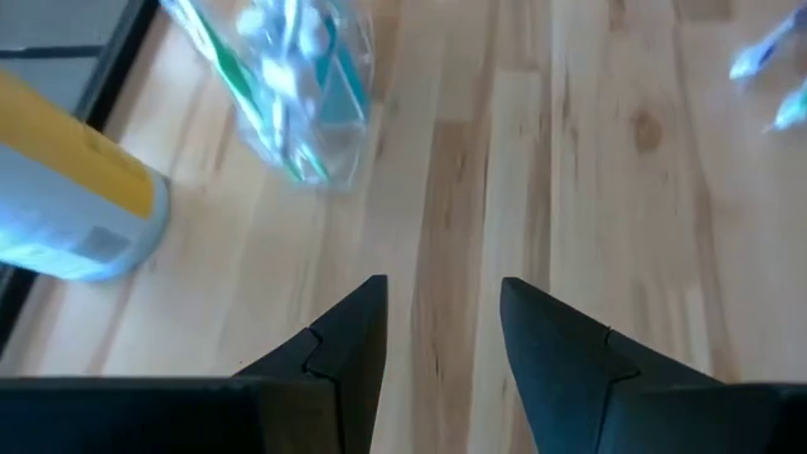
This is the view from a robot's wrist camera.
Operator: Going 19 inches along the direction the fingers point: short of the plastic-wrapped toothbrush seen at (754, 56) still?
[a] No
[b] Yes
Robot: [a]
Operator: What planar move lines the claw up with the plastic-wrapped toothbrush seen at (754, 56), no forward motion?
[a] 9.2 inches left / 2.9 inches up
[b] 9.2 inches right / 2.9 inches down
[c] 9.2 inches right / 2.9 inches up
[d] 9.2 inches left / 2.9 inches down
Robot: [c]
